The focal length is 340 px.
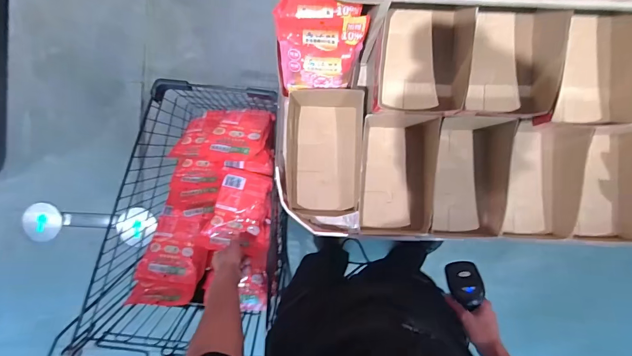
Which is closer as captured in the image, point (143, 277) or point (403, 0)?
point (403, 0)

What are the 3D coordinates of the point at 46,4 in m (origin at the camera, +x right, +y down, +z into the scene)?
(-1.182, -0.758, 1.502)

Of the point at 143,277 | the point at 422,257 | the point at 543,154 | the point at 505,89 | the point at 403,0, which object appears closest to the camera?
the point at 403,0

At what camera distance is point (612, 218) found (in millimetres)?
789

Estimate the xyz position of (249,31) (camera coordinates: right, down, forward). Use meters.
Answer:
(-0.285, -0.625, 1.460)

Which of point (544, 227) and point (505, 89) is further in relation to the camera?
point (544, 227)

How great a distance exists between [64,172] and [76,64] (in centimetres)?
48.0

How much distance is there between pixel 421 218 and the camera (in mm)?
787

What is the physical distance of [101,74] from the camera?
4.900ft

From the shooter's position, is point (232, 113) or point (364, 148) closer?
point (364, 148)

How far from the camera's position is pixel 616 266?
3.851ft

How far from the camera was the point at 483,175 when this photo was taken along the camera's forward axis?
2.651ft

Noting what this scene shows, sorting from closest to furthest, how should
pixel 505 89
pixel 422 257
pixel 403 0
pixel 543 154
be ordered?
pixel 403 0 → pixel 505 89 → pixel 543 154 → pixel 422 257

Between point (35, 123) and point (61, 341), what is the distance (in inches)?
46.27

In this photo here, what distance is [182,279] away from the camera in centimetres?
90.7

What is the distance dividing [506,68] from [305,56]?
38.4cm

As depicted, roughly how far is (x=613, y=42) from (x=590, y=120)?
15.1 centimetres

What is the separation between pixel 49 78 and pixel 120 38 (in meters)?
0.35

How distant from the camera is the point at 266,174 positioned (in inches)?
35.09

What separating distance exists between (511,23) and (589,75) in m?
0.17

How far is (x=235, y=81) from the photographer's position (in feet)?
4.99

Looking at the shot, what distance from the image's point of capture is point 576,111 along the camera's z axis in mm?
639

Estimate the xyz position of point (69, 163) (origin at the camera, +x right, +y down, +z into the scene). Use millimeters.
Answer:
(-1114, -67, 1551)
